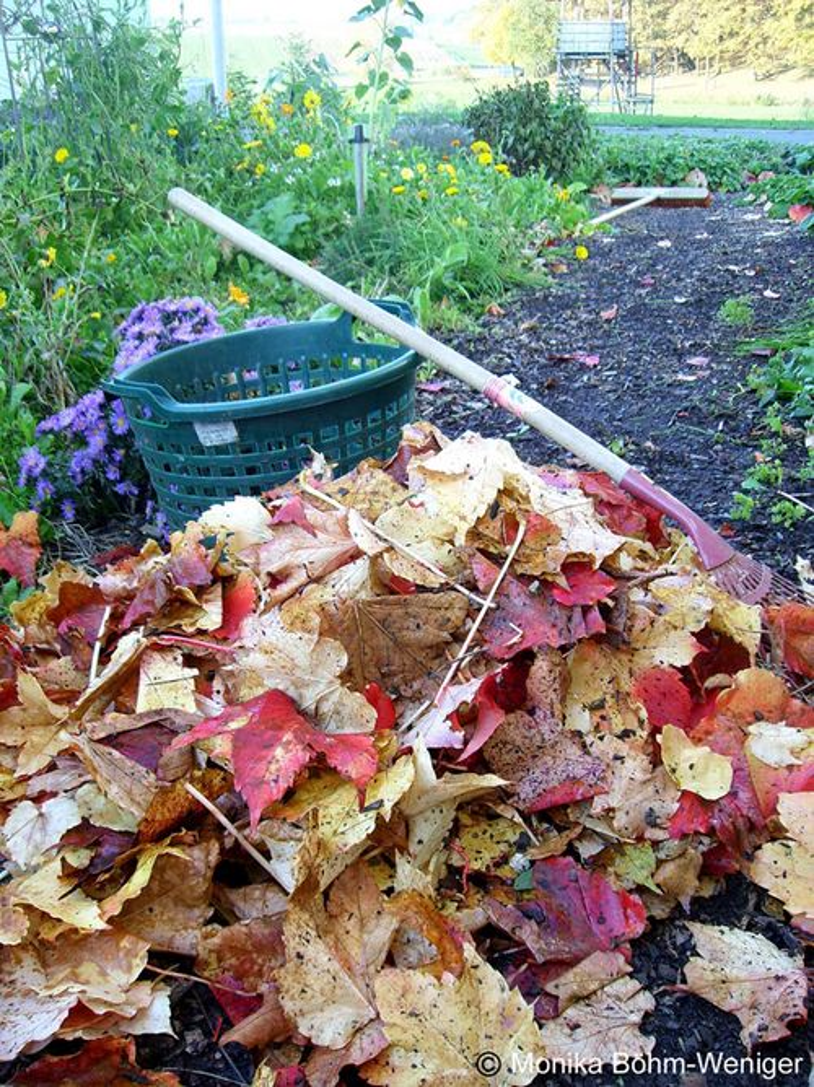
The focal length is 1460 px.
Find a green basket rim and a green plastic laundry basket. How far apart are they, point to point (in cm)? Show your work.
Green basket rim: at (258, 402), depth: about 177.4 cm
Green plastic laundry basket: at (262, 407), depth: about 177.4 cm
Gap in the image plane: about 0.8 cm
Depth gap = 177.4 - 177.4 = 0.0 cm
Distance = sqrt(gap in the image plane^2 + depth gap^2) = sqrt(0.8^2 + 0.0^2) = 0.8 cm
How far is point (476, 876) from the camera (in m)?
1.370
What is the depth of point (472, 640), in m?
1.447
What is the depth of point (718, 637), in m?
1.522
